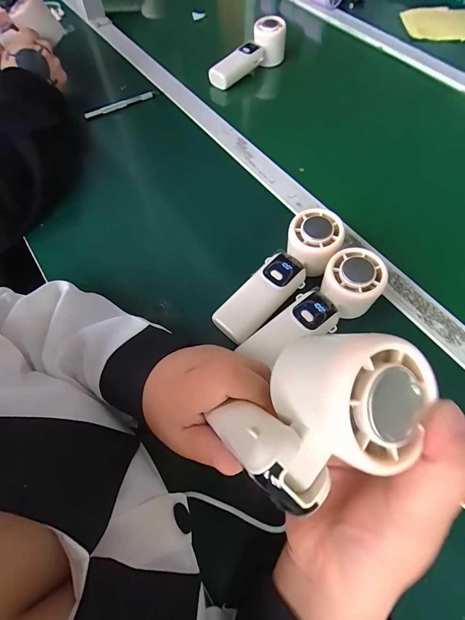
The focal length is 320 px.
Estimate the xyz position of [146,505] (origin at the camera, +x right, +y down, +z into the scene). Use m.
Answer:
(-0.055, 0.126, 0.203)

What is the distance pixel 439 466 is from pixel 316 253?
8.96 inches

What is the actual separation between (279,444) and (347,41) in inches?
33.09

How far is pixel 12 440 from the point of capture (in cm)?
18.4

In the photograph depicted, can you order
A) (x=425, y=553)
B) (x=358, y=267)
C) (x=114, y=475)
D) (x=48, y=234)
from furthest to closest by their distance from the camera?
(x=48, y=234) → (x=358, y=267) → (x=114, y=475) → (x=425, y=553)

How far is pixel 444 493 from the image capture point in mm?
126

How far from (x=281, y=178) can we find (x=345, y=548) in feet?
1.34

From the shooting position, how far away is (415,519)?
13.1cm

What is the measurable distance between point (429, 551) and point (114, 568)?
149mm

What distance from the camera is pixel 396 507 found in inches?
5.27

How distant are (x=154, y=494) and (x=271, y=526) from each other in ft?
0.28

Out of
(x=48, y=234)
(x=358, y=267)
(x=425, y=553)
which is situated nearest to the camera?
(x=425, y=553)

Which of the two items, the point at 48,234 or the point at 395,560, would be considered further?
the point at 48,234

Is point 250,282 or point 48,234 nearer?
point 250,282

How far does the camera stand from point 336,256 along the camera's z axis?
0.31 m

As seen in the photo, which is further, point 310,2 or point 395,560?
point 310,2

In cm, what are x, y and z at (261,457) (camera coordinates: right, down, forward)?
(1.2, 6.0, 12.9)

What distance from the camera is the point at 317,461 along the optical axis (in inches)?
5.44

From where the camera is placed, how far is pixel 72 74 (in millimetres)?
488

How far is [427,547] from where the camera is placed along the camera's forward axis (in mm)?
134

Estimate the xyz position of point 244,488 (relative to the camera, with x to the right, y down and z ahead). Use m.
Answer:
(0.009, 0.135, 0.237)

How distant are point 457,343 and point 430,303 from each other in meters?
0.05

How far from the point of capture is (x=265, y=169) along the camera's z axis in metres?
0.45
